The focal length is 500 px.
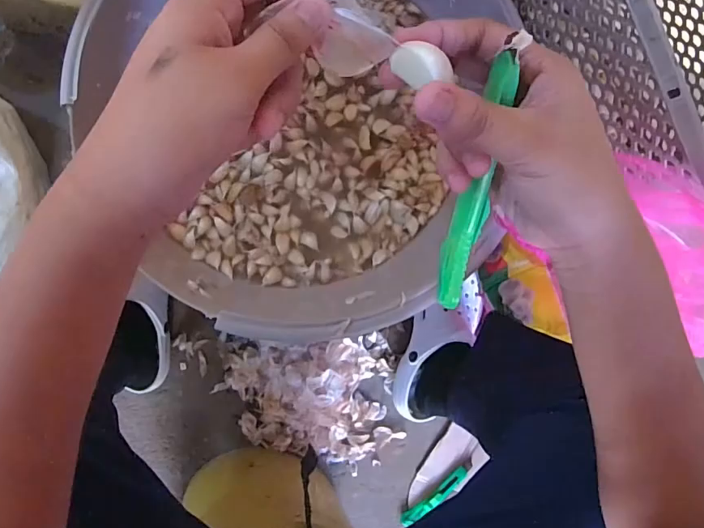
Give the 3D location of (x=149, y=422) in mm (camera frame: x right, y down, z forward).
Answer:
(-288, 233, 656)

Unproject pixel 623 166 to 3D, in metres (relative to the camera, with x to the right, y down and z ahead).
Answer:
(0.319, -0.109, 0.515)

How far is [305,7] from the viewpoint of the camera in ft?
0.55

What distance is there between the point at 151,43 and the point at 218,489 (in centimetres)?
55.2

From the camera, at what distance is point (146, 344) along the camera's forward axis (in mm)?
579

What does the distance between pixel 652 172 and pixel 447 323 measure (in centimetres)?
33.4

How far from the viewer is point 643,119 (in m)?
0.45

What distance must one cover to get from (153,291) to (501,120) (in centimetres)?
52.7

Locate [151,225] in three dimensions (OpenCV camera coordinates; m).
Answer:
(-0.073, -0.014, 0.171)

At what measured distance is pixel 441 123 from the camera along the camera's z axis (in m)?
0.17

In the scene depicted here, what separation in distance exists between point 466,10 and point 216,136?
1.853ft

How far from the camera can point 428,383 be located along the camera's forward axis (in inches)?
26.28

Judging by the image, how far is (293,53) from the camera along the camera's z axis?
0.559 ft

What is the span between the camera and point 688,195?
406 millimetres

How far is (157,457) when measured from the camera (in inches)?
26.15

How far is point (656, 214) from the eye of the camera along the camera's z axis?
1.365 feet
